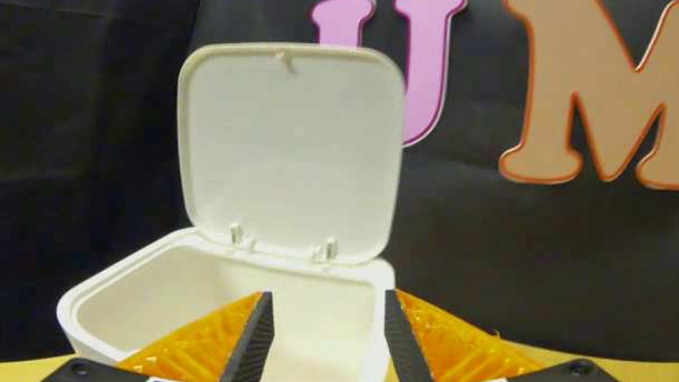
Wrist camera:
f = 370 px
In this image, which is closer: the point at x=443, y=233 or the point at x=536, y=271?
the point at x=536, y=271
For the log: distance between the point at x=536, y=271 and the point at x=45, y=83, in millimeters?
roughly 1047 mm
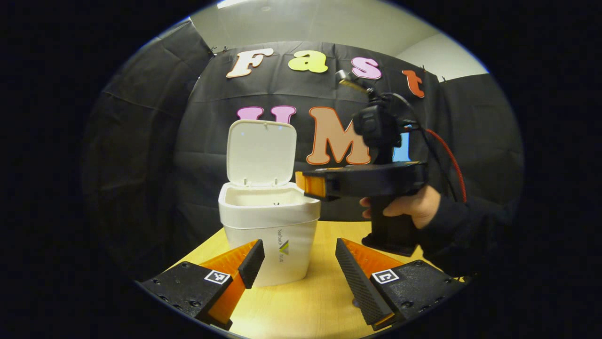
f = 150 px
In this image, which is closer: the point at x=291, y=220 or the point at x=208, y=267?
the point at x=208, y=267
For the log: distance between the point at x=241, y=159 and the point at x=291, y=220, in millimeters?
roughly 219 mm
